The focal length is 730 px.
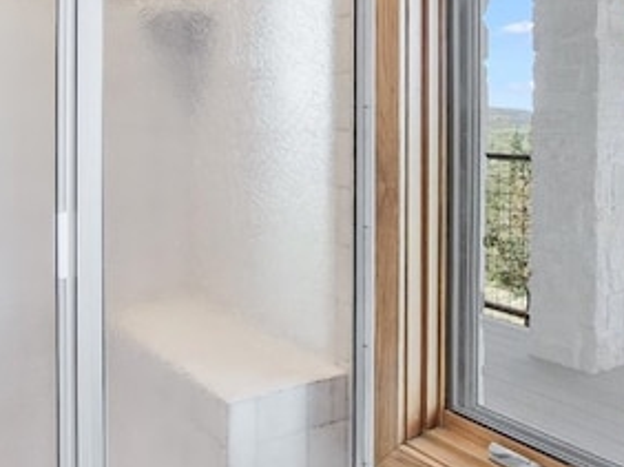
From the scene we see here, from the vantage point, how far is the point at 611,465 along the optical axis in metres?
1.46

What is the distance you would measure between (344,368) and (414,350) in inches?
7.2

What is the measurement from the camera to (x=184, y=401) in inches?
61.6

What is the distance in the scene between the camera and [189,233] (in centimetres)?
152

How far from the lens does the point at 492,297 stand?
68.4 inches

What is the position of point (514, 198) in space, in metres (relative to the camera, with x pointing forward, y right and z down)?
(1.66, 0.46, -0.09)

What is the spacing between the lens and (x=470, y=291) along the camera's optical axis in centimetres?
175

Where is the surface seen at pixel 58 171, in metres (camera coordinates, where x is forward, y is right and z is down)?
(1.35, -0.47, -0.12)

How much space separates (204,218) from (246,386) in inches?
14.8

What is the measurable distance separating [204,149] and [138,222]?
0.66 ft

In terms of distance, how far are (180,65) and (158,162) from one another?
20 cm

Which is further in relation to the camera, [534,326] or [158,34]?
[534,326]

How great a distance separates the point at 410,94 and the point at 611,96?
441 millimetres

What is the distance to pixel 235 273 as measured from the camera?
161cm

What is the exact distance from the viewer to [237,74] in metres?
1.54

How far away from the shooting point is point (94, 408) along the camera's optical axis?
1.45 meters

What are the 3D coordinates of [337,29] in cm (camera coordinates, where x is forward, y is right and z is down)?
(168, 6, -49)

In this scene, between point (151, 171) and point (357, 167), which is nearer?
point (151, 171)

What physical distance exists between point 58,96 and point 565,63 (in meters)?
1.03

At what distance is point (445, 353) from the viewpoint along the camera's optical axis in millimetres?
1781

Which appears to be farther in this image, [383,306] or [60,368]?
[383,306]
